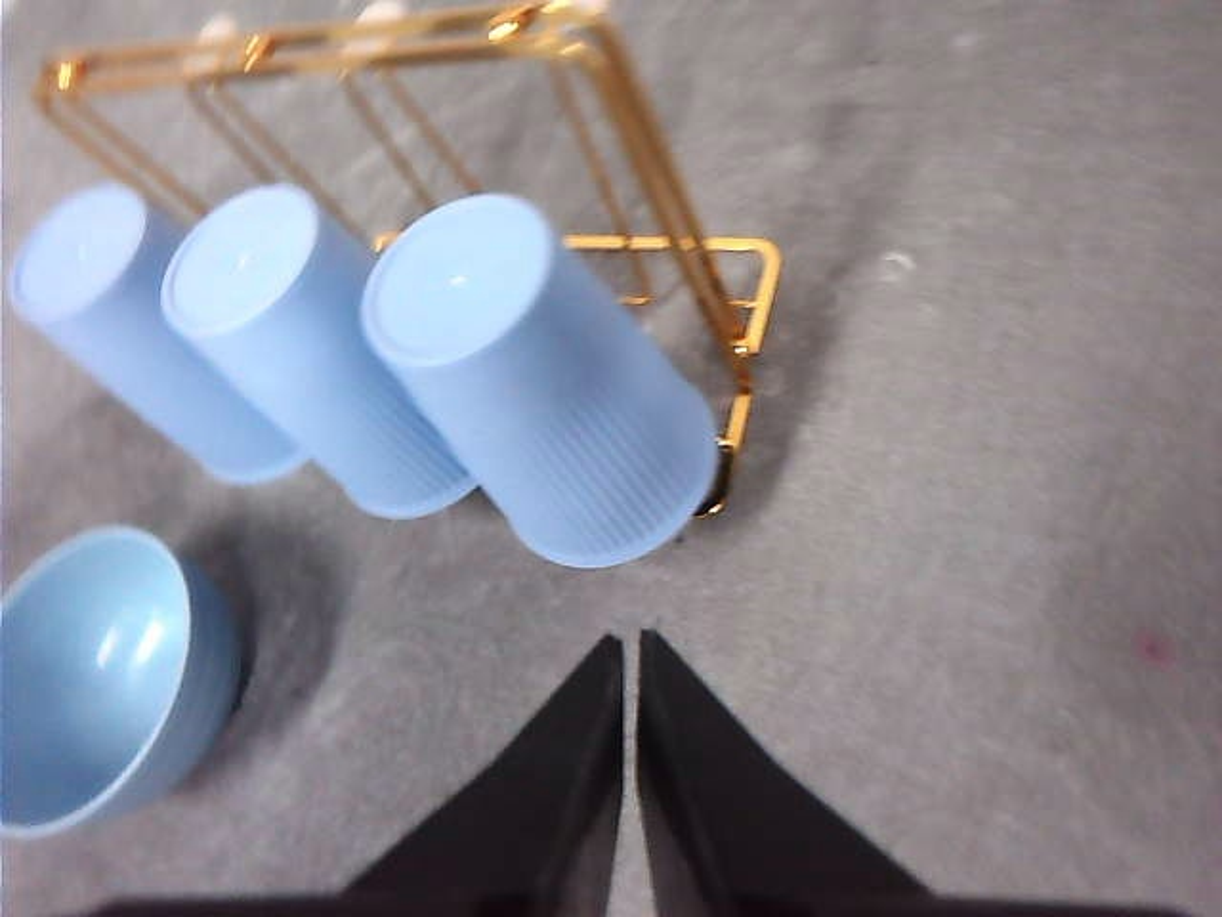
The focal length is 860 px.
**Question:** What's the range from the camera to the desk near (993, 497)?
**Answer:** Roughly 29.7 cm.

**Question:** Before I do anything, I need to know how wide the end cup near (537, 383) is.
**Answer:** Roughly 6.4 cm.

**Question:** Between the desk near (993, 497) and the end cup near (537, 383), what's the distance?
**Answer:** Roughly 17.0 cm.

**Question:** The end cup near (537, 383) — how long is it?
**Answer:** Roughly 12.6 cm.

